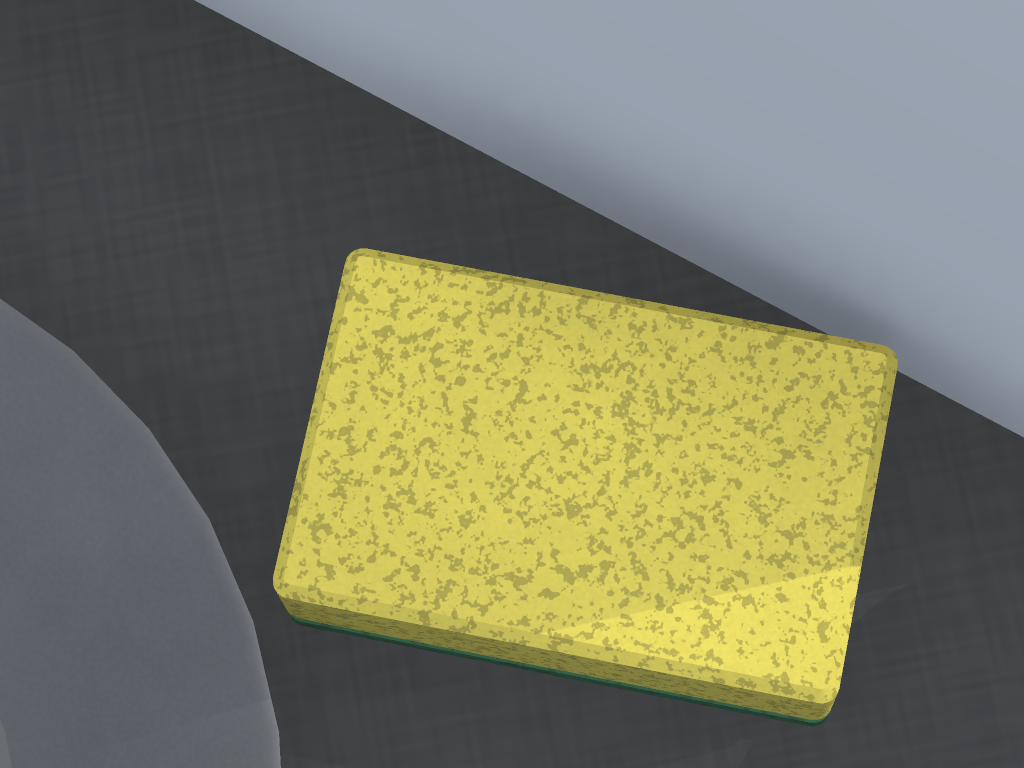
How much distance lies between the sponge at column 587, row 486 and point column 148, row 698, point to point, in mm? approximately 81 mm
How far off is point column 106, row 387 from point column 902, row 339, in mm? approximately 134 mm
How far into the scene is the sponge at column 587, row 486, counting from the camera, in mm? approximately 501 mm
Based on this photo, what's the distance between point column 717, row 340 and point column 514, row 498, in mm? approximately 43 mm
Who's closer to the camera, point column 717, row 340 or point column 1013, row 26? point column 1013, row 26
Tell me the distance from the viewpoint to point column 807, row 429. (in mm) approximately 502 mm
